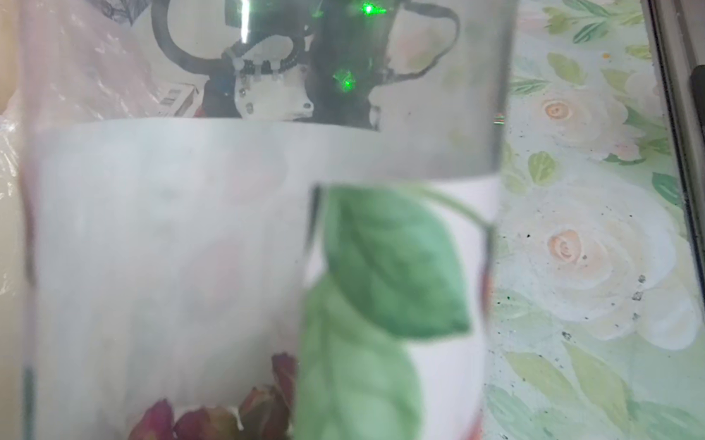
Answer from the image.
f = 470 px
(1) Which has the larger depth value, pixel x=540, y=82 or pixel x=517, y=309? Answer in a sentence.
Solution: Pixel x=540, y=82 is farther.
(2) Which has the larger depth value, pixel x=684, y=86 or pixel x=567, y=276? Answer in a sentence.
Solution: Pixel x=684, y=86 is farther.
(3) Which has the larger depth value, pixel x=505, y=434 or pixel x=592, y=12? Answer in a sentence.
Solution: Pixel x=592, y=12 is farther.
(4) Estimate the camera's range to pixel x=505, y=94. Answer in a sentence.
Solution: I'd estimate 547 millimeters.
(5) Compute the norm of the vector from pixel x=592, y=12 to pixel x=684, y=86. Tell me briefly.
Solution: About 141 millimeters.
(6) Roughly how far is pixel x=540, y=82 from pixel x=505, y=434 in the actual scene? Answer in a sentence.
Solution: My estimate is 343 millimeters.
